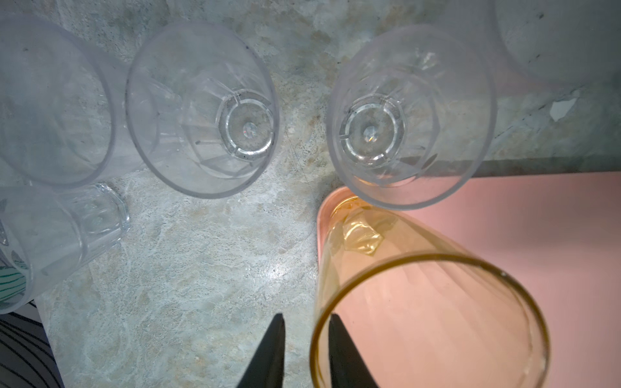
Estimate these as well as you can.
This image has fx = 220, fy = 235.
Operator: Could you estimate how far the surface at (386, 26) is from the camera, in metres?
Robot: Its depth is about 0.178 metres.
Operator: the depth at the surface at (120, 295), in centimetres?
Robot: It's about 25.4 centimetres away.
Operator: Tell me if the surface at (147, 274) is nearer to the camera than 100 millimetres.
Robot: no
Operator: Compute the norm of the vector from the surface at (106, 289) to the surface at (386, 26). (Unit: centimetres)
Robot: My estimate is 38.6 centimetres.
